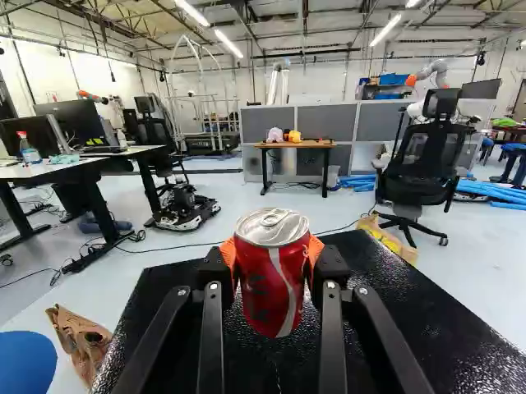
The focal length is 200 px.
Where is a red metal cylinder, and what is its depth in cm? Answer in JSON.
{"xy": [271, 237], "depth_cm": 13.7}
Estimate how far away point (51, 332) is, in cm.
106.5
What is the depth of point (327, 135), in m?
2.869
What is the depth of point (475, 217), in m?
2.116
